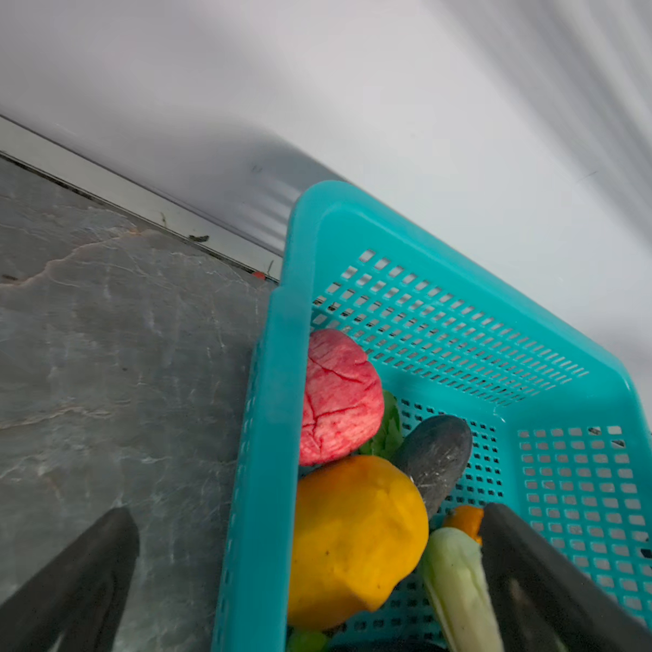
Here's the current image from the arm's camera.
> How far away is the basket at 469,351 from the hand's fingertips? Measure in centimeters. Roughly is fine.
22 cm
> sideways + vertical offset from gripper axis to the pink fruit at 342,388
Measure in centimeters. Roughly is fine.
2 cm to the right; 2 cm down
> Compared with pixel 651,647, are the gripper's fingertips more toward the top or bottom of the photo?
top
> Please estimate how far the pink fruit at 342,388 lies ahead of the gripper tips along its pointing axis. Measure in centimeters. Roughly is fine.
9 cm
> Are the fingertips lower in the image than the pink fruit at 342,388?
yes
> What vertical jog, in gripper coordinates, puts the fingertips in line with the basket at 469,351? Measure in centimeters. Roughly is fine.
5 cm down
